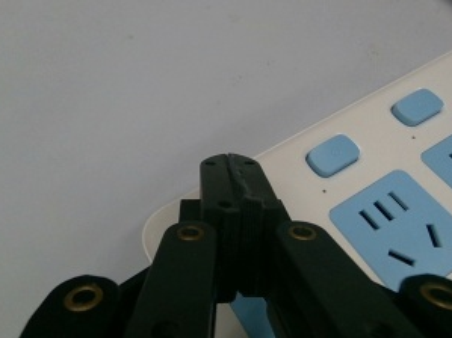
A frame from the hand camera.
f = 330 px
Q: If the blue switch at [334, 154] slid sideways at a constant speed, which way, left or right, would get it out of the photo sooner?
A: Right
Q: To push the blue switch off the farther of the photo's left and right edges, which side of it do I poke, left or right?
A: Right
